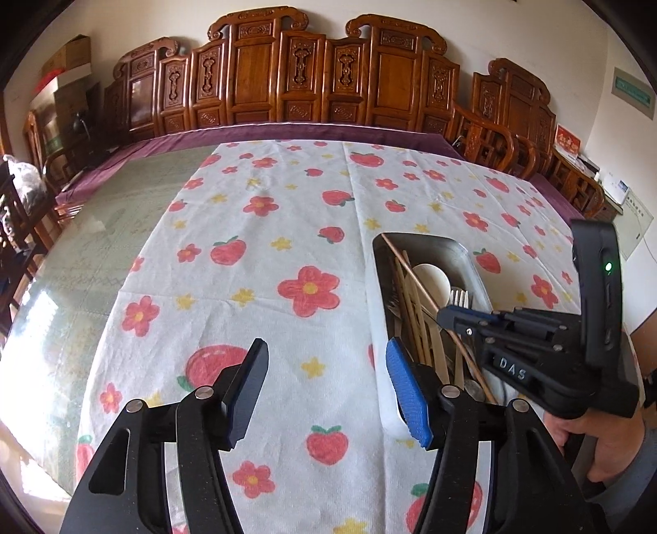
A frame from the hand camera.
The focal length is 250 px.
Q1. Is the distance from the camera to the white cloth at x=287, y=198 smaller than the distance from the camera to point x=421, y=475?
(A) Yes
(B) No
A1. (B)

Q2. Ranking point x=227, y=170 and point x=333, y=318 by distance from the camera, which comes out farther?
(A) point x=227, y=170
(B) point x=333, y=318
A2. (A)

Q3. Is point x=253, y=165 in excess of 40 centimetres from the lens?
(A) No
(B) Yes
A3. (B)

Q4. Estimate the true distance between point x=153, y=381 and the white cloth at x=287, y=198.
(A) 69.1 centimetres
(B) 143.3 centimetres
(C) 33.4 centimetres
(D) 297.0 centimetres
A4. (C)

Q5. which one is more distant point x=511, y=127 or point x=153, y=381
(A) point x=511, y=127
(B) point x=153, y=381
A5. (A)

